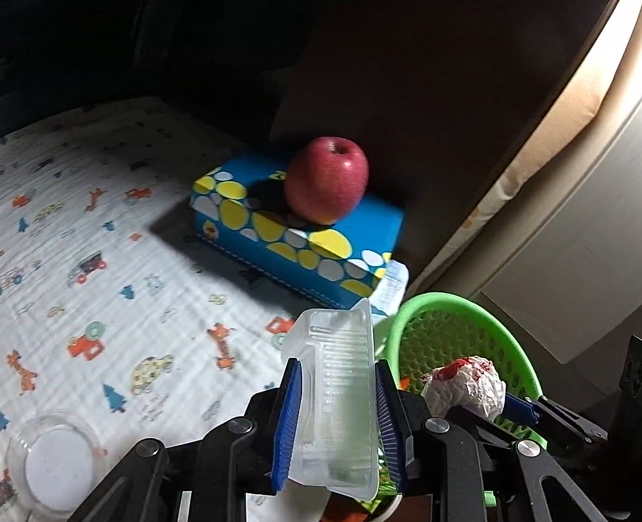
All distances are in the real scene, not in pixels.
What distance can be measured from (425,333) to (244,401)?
267mm

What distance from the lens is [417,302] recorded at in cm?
33.9

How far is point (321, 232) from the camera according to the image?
31.1cm

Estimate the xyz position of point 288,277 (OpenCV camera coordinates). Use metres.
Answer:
(-0.035, 0.018, 0.340)

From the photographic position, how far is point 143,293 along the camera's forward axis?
0.286 meters

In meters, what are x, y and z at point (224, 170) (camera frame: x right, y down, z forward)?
(-0.111, -0.105, 0.335)

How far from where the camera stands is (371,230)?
1.113ft

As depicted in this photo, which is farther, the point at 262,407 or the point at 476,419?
the point at 476,419

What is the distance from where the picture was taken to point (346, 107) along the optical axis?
372 millimetres

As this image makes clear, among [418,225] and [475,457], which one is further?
[418,225]

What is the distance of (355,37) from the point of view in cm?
31.7

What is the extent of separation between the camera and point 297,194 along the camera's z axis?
0.939 ft

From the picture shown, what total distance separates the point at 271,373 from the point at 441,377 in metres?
0.164

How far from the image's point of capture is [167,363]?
0.248 m

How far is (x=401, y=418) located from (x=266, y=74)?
2.017 ft

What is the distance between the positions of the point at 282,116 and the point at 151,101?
15.80 inches

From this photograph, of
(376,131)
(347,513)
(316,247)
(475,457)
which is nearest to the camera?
(475,457)

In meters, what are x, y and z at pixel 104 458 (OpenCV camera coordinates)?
(-0.179, 0.152, 0.165)

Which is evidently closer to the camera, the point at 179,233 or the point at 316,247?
the point at 316,247

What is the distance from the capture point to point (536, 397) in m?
0.319

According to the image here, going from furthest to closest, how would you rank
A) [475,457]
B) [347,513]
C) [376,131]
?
1. [347,513]
2. [376,131]
3. [475,457]

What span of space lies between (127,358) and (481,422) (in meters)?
0.287

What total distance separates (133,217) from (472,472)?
1.380 ft
